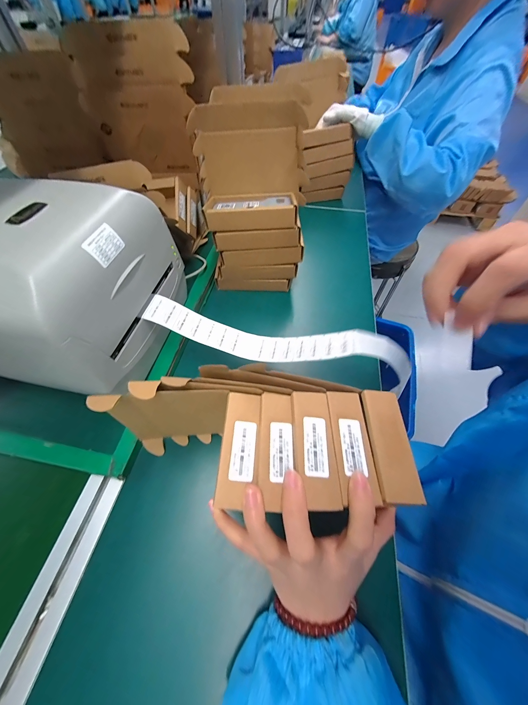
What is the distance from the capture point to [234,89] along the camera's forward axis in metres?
0.365

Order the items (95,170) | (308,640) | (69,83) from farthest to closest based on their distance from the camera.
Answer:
1. (69,83)
2. (95,170)
3. (308,640)

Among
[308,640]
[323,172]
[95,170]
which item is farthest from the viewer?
[323,172]

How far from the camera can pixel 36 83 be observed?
13.69 inches

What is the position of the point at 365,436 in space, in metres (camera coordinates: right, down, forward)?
(0.076, 0.062, 0.183)

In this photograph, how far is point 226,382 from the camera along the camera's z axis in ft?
0.653

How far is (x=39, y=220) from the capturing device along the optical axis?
0.729ft

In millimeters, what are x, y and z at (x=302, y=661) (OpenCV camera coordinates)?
(26, 211, 168)

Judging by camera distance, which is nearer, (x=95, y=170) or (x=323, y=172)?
(x=95, y=170)

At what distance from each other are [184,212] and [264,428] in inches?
15.15

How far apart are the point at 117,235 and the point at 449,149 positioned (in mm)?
648

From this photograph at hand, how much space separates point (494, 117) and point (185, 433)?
32.19 inches

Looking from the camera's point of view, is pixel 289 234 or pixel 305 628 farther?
pixel 289 234

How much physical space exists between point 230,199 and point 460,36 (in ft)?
1.996

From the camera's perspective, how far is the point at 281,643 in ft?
0.583

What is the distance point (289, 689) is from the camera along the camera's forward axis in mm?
159

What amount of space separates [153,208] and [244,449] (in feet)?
0.967

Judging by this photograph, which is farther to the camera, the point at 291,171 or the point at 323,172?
the point at 323,172

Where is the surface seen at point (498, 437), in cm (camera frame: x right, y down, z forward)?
(22.8, 8.2, 23.9)

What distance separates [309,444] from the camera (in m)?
0.173

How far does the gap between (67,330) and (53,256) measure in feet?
0.210

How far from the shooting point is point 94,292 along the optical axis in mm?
231

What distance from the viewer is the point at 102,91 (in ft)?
1.067
